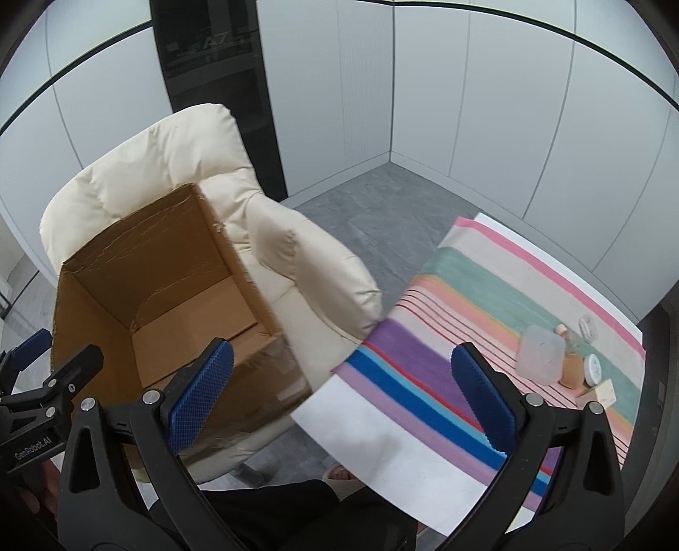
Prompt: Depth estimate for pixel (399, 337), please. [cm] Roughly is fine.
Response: Maybe 35 cm.

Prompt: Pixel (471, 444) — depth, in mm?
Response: Estimated at 244 mm.

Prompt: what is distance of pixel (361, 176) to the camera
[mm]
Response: Approximately 1479 mm.

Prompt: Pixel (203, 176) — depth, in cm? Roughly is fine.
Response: Around 47 cm.

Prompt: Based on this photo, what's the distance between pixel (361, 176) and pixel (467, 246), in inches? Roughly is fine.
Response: About 45 in.

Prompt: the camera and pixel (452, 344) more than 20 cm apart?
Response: Yep

